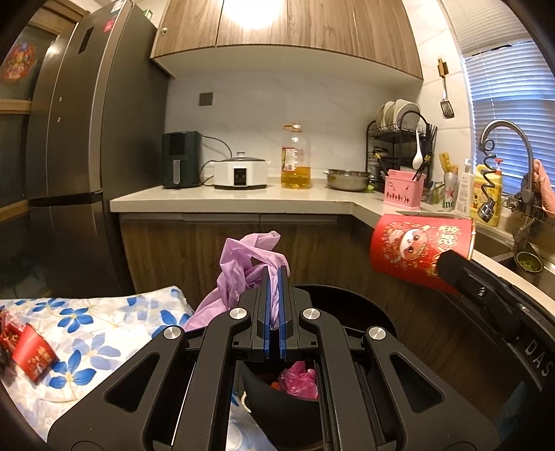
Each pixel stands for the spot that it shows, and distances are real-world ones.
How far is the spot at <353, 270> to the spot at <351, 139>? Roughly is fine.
Estimated: 881 millimeters.
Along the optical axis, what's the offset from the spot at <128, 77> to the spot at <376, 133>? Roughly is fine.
Roughly 508 millimeters farther from the camera.
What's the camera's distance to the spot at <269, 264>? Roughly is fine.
It's 126 millimeters away.
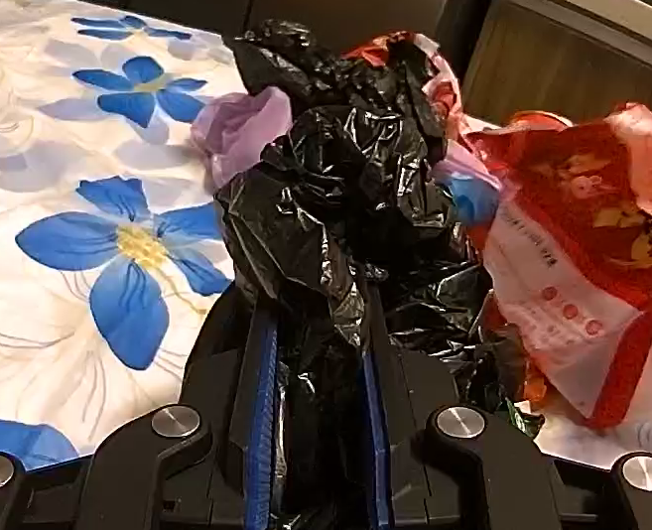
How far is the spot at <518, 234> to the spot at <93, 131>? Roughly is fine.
Estimated: 220 millimeters.
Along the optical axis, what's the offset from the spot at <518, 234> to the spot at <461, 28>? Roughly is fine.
Roughly 734 millimeters farther from the camera.
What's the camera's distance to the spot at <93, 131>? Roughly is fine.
It's 299 millimeters away.
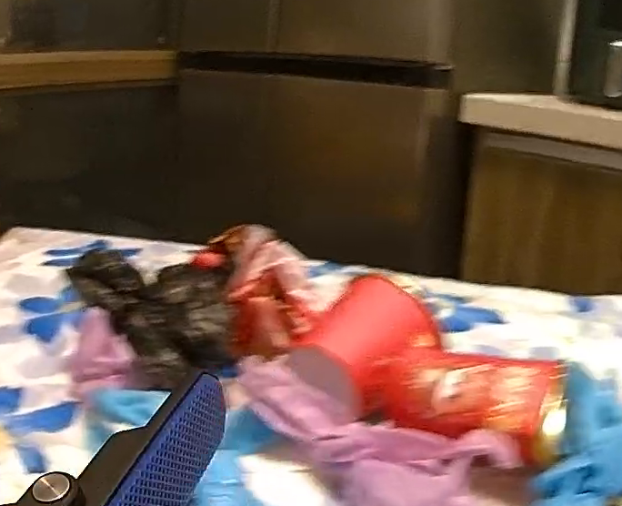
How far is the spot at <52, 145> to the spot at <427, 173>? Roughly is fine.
Estimated: 852 millimeters.
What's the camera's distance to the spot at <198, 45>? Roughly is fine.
It's 1209 millimeters away.
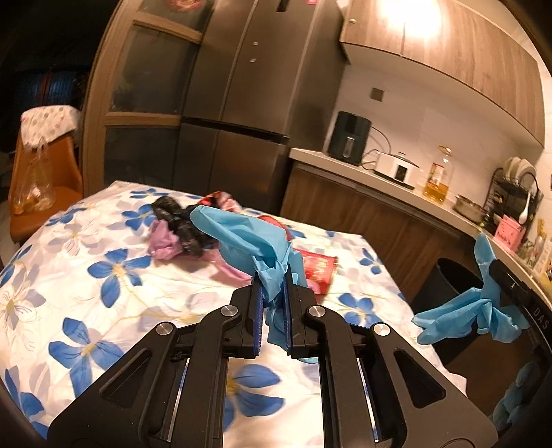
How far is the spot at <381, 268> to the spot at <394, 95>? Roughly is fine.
Estimated: 1291 millimeters.
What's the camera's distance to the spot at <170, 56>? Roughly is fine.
It's 862 millimeters away.
